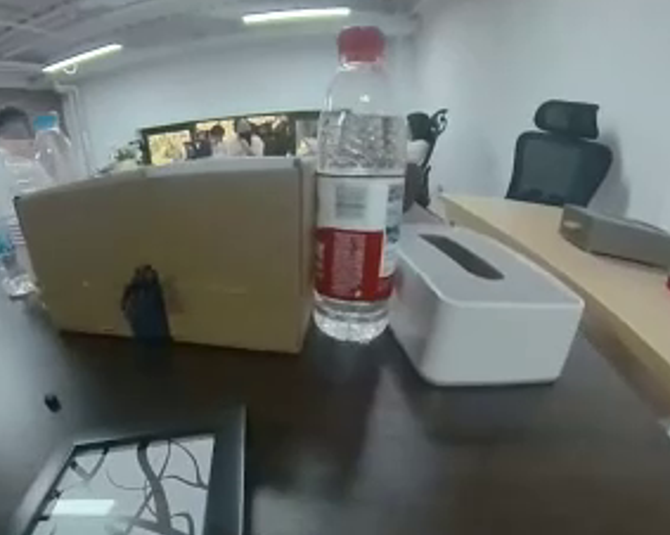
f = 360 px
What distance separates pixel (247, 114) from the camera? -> approx. 4594 mm
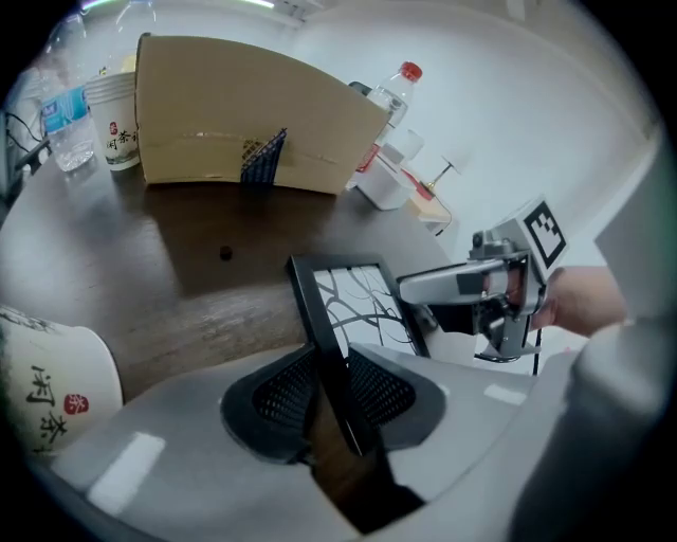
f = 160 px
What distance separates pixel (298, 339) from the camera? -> approx. 106 mm
